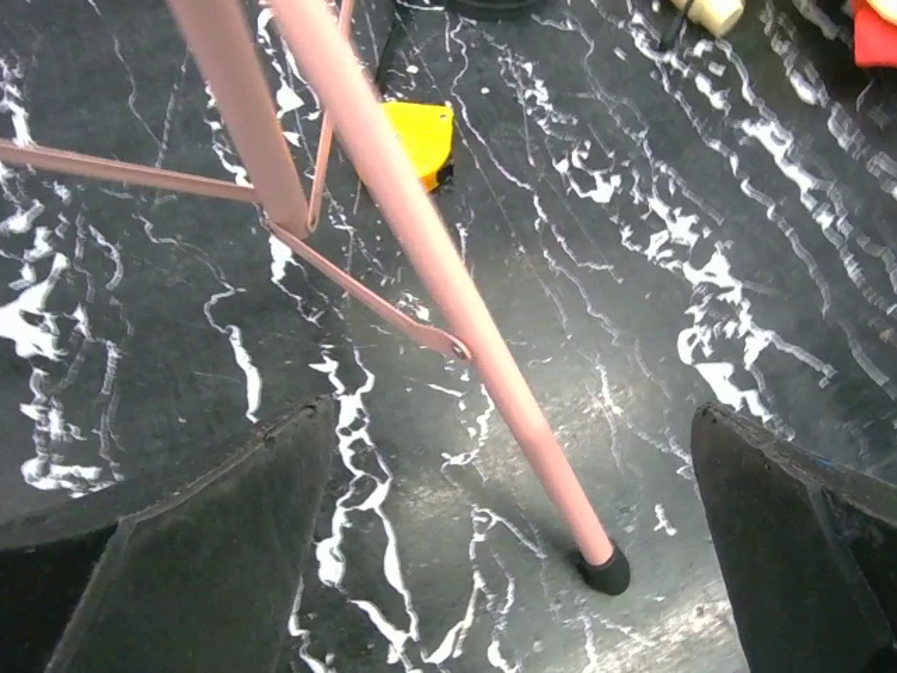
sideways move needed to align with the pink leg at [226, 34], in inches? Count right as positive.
-2.6
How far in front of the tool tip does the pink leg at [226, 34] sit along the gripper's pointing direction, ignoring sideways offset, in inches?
2.6
